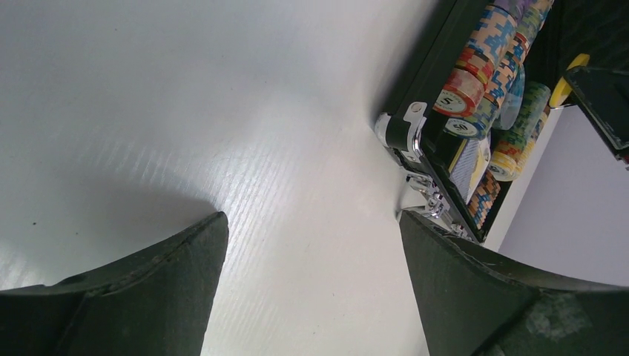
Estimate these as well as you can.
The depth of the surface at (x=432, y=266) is 11 centimetres.
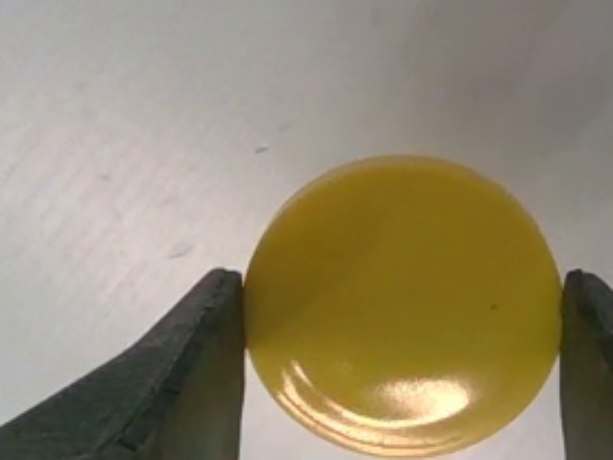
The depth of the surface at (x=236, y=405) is 12 centimetres.
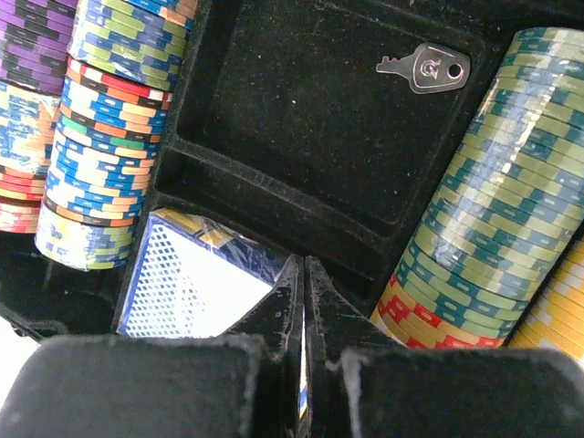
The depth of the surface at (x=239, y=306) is 16 centimetres.
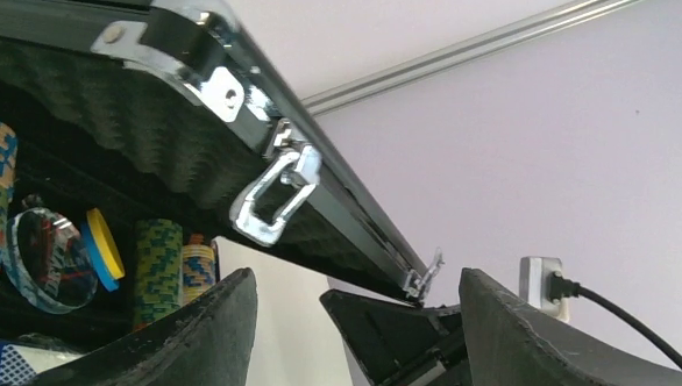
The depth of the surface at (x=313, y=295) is 76 centimetres.
